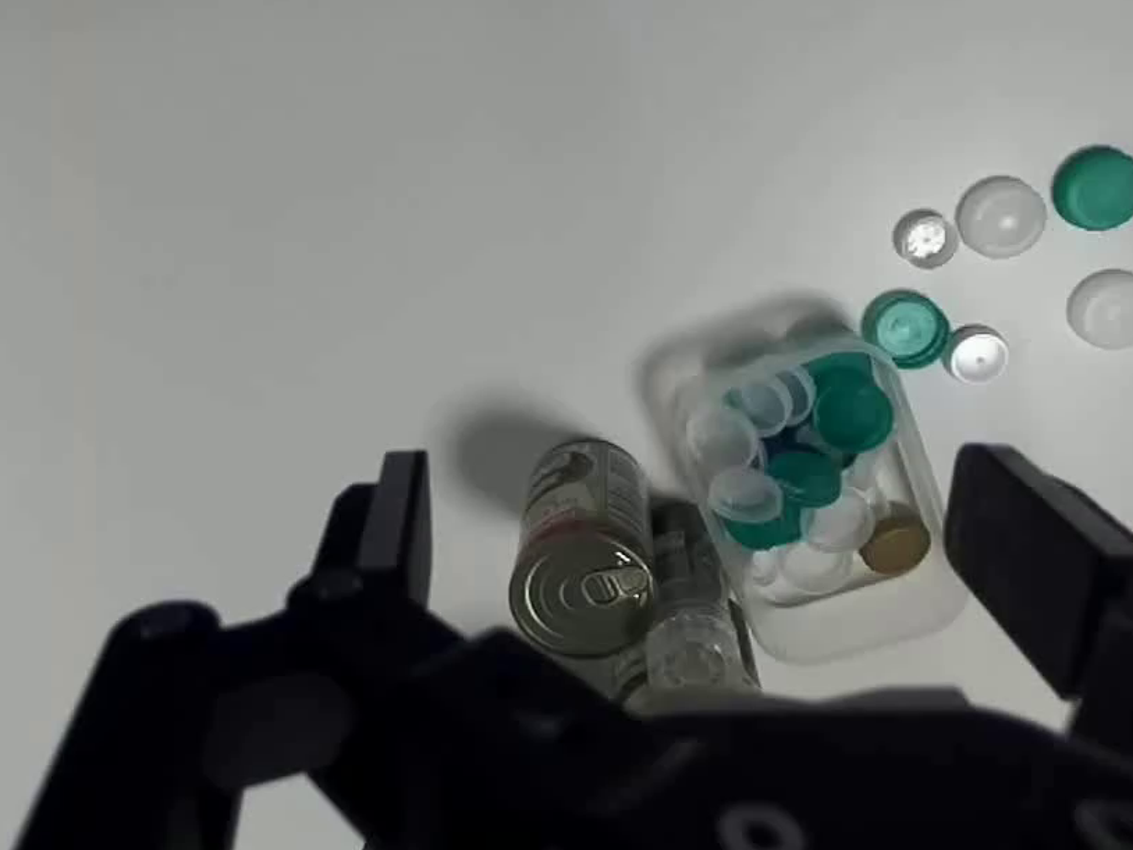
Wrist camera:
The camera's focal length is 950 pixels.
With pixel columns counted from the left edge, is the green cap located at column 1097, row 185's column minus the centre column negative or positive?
positive

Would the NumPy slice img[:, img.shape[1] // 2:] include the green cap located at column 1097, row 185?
yes

